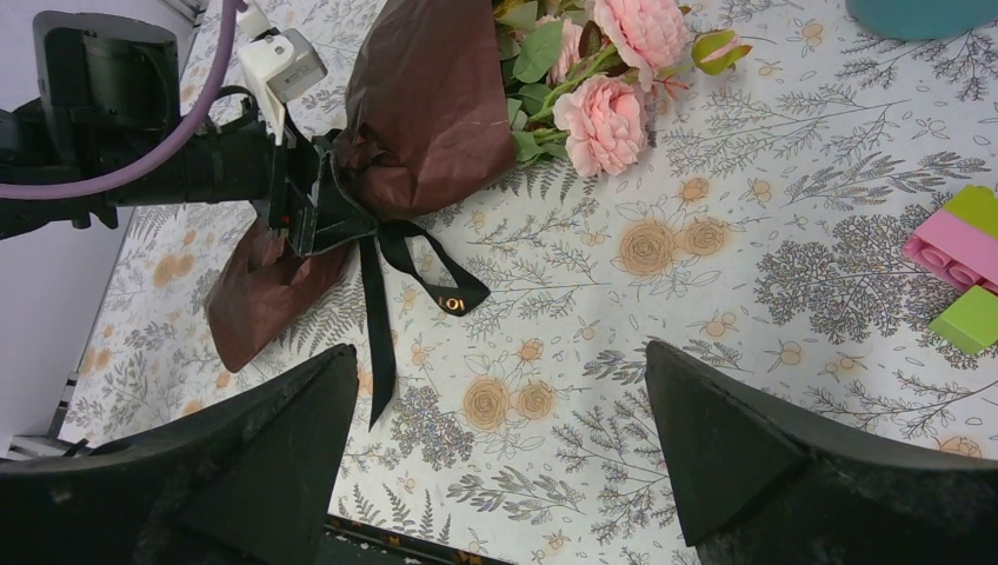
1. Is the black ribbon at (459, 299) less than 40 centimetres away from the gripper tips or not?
yes
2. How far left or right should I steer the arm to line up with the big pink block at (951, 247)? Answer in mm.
right by 244 millimetres
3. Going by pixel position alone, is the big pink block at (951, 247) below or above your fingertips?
above
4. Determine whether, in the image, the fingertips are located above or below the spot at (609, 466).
above
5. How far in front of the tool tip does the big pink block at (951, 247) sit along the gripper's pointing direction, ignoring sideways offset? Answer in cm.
roughly 11.1 centimetres
